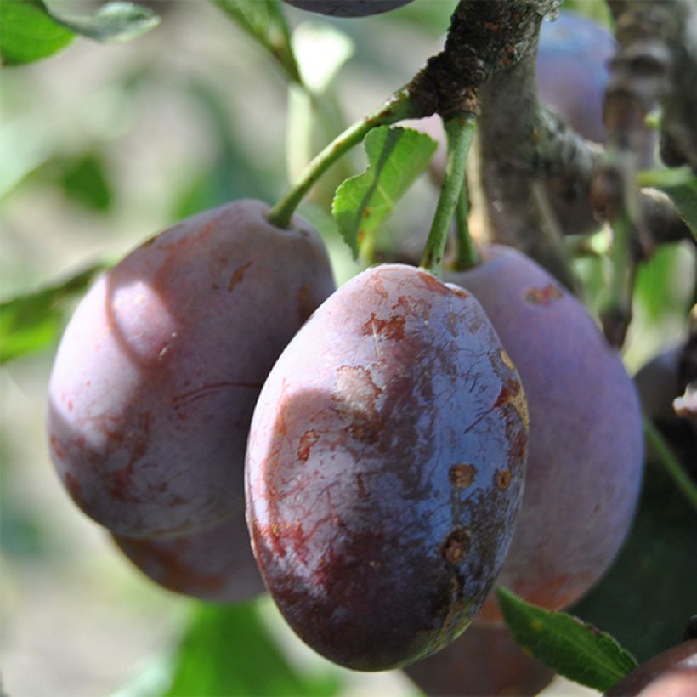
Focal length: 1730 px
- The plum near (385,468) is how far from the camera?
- I'd say 19.3 cm.
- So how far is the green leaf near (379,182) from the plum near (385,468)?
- approx 5.5 cm
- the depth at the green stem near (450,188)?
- Its depth is about 21.3 cm.
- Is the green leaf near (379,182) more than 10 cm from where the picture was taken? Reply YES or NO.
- YES
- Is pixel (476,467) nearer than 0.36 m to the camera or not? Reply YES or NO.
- YES
